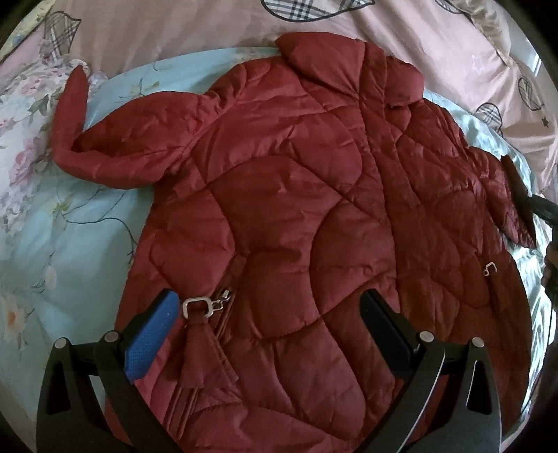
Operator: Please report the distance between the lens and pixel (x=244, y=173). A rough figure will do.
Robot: Depth: 20 centimetres.
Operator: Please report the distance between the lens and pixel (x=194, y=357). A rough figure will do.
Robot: Depth: 14 centimetres.
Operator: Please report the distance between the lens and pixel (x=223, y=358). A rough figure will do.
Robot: Depth: 14 centimetres.
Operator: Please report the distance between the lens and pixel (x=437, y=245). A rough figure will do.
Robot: Depth: 18 centimetres.
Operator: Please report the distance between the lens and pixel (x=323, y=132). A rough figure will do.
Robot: Depth: 23 centimetres.
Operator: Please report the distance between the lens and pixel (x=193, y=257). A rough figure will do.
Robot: Depth: 17 centimetres.
